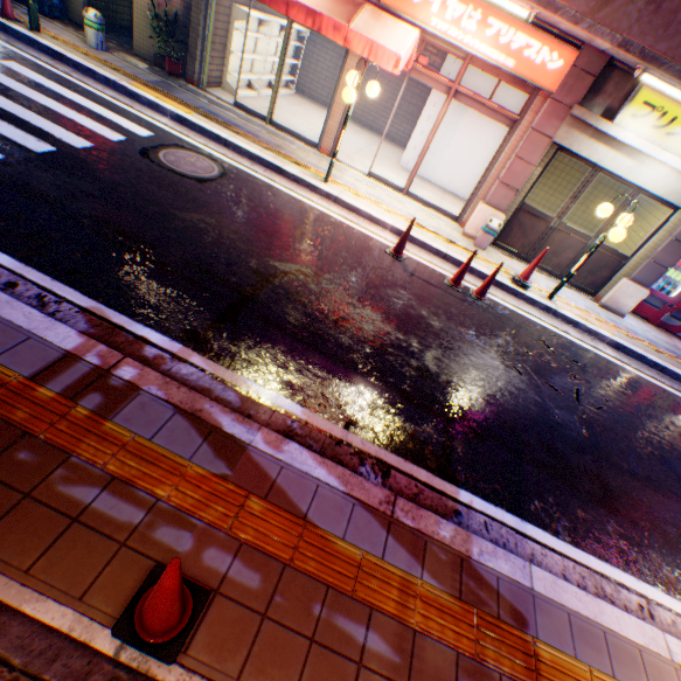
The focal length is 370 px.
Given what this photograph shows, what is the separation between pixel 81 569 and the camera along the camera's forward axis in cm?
227

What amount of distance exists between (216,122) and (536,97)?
286 inches

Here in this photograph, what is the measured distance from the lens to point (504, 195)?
8.84 m

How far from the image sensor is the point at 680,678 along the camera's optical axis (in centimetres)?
305

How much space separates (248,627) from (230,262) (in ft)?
14.4

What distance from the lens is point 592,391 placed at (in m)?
6.55

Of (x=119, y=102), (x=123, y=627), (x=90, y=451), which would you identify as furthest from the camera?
(x=119, y=102)

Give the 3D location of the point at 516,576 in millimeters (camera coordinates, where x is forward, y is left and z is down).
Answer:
(3213, -1554, 2074)

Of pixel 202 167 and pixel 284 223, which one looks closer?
pixel 284 223

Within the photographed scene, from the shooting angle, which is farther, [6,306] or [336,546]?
[6,306]

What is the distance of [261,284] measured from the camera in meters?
5.34

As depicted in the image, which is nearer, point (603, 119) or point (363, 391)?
point (363, 391)

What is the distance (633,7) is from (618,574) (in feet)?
27.5

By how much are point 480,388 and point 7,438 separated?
16.9 feet

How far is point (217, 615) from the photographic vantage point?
233 cm

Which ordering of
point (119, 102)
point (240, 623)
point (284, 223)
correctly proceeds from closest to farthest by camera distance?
point (240, 623)
point (284, 223)
point (119, 102)

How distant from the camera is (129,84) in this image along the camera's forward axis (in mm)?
8641

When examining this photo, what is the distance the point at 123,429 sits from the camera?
296 centimetres

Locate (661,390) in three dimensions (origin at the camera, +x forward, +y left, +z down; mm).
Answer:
(7655, -6777, 1061)

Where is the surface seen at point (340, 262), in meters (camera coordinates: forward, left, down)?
(6.65, -0.01, -1.39)

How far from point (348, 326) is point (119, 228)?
3.34 metres

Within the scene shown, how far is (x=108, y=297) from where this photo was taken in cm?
417

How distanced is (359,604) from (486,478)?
2.21 m
